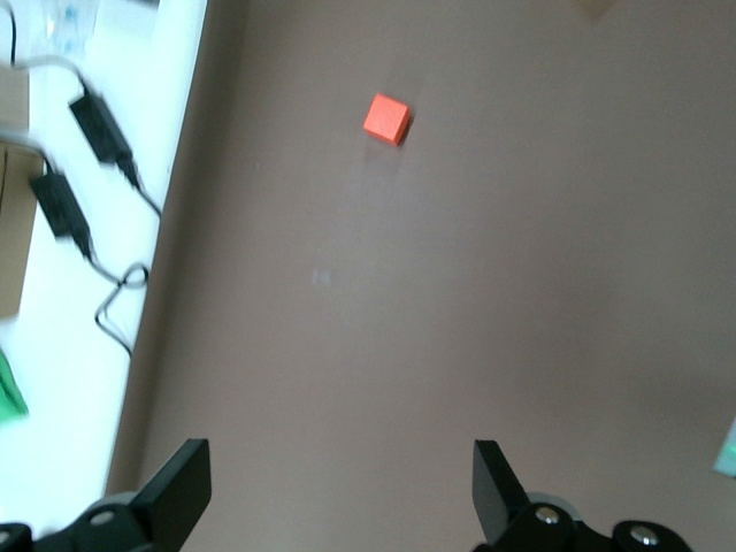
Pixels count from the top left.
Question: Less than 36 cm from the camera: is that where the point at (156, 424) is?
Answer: no

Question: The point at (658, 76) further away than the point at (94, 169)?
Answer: no

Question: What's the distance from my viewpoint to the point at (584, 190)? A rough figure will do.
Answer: 62 cm

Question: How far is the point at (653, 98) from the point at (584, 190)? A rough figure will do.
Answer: 15 cm

